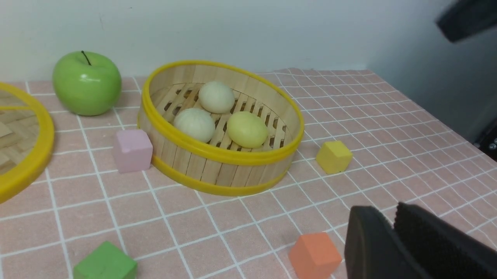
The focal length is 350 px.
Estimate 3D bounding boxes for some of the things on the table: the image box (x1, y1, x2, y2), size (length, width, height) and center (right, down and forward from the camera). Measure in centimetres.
1. purple block: [112, 129, 153, 173]; [3.8, 3.5, 3.5]; [-13.6, 1.6, 40.9] cm

